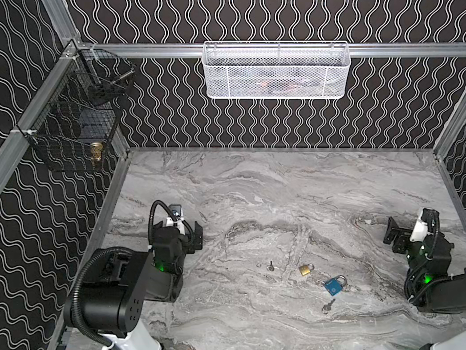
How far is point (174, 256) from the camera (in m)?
0.764
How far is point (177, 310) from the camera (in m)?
0.866
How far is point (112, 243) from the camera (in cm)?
98.7
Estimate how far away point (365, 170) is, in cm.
116.6
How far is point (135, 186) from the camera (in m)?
1.119
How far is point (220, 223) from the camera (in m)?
1.031
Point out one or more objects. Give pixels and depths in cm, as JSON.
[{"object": "blue padlock", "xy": [335, 286], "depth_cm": 89.9}, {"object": "brass object in basket", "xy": [95, 146], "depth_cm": 82.2}]
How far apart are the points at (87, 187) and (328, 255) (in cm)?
76.1
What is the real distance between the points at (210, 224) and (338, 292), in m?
0.425
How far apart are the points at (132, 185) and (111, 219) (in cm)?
14.0
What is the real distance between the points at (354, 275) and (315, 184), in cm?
33.6
